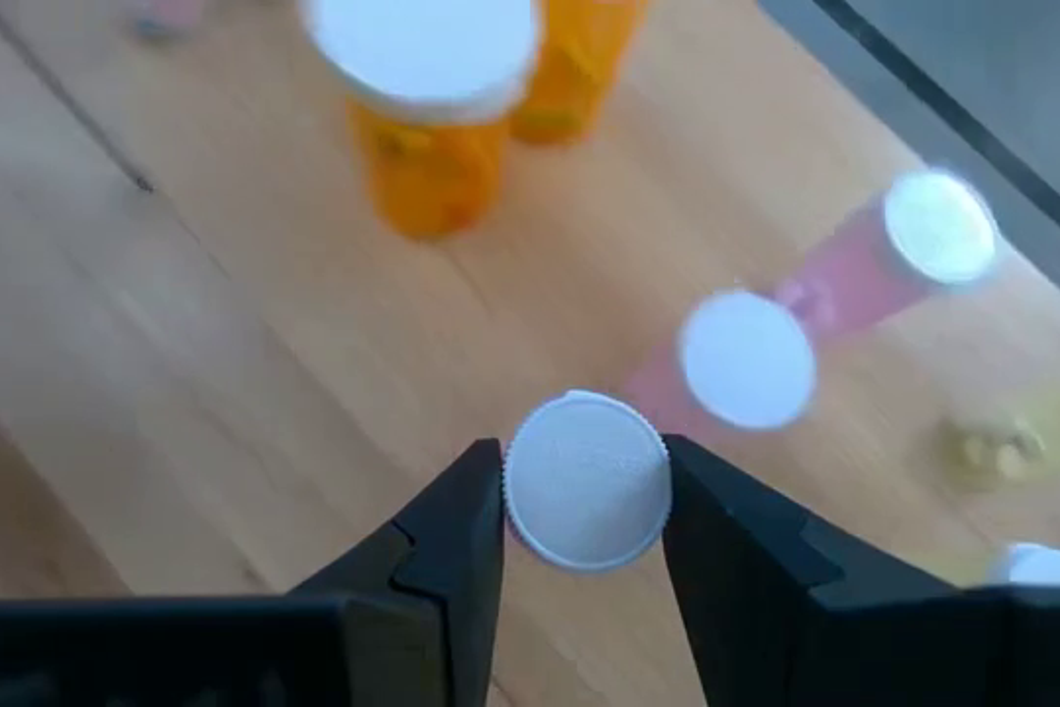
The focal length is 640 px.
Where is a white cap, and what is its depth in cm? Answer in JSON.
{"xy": [585, 480], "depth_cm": 9.4}
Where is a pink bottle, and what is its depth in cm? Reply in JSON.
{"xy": [913, 246], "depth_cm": 13.1}
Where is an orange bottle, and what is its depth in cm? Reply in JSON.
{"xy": [428, 57], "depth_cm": 12.1}
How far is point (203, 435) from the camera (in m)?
0.295
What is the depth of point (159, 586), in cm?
27.6
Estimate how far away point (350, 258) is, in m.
0.177
